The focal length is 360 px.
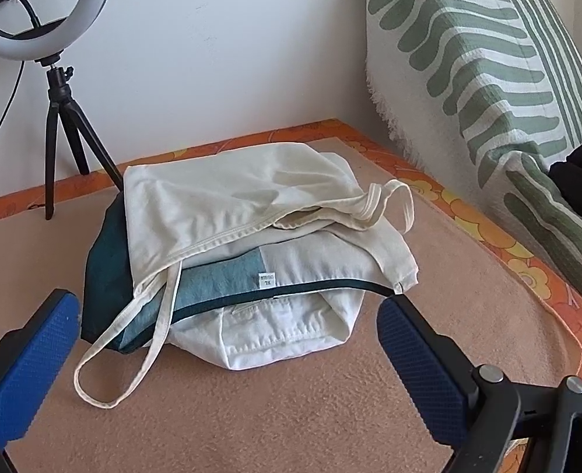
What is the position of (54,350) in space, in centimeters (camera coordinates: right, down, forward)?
(-6.1, 3.3, 7.8)

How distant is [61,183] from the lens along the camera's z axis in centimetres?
49.9

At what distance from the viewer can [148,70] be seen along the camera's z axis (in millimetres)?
481

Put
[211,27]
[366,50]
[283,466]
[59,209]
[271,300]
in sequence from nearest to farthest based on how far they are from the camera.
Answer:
[283,466], [271,300], [59,209], [211,27], [366,50]

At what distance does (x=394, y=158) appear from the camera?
1.773 ft

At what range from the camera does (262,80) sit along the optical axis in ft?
1.876

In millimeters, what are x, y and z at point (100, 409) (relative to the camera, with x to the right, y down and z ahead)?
(-131, 131, 214)

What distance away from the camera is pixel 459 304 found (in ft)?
0.980

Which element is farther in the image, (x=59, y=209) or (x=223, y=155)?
(x=59, y=209)

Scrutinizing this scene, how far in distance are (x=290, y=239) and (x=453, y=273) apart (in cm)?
17.2

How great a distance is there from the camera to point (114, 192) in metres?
0.464

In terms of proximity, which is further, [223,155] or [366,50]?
[366,50]

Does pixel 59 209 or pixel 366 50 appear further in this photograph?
pixel 366 50

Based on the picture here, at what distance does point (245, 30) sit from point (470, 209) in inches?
17.06

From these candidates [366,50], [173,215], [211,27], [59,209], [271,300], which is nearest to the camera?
[271,300]

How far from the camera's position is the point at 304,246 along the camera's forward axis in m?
0.288

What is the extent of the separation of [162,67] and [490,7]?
1.958 feet

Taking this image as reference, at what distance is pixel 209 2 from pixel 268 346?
19.47 inches

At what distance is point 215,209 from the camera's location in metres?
0.314

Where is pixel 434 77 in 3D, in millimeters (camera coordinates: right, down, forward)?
(241, -243, 506)

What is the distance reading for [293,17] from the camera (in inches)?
20.88

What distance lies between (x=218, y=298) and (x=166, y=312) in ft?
0.129

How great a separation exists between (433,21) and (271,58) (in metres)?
0.284
